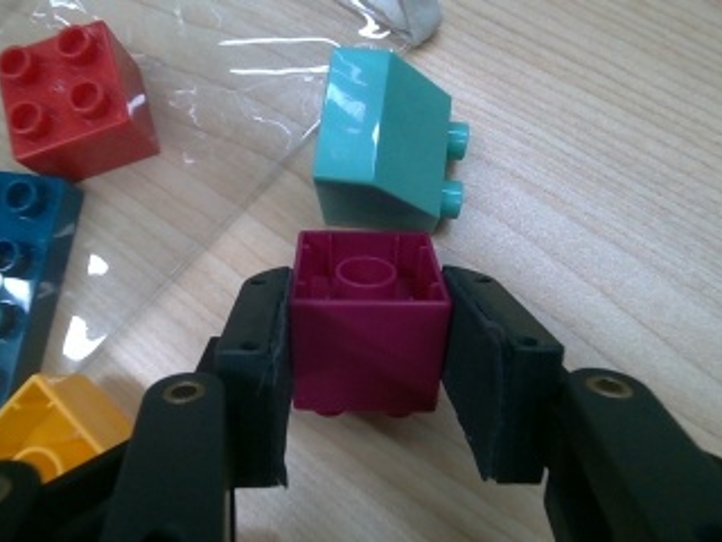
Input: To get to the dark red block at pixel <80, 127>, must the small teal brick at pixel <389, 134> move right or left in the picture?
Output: left
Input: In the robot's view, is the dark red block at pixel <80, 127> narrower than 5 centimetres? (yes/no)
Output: yes
